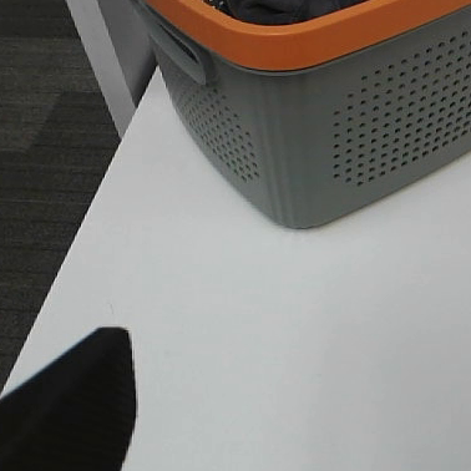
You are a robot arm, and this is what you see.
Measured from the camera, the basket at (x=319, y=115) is thirty-nine centimetres away.
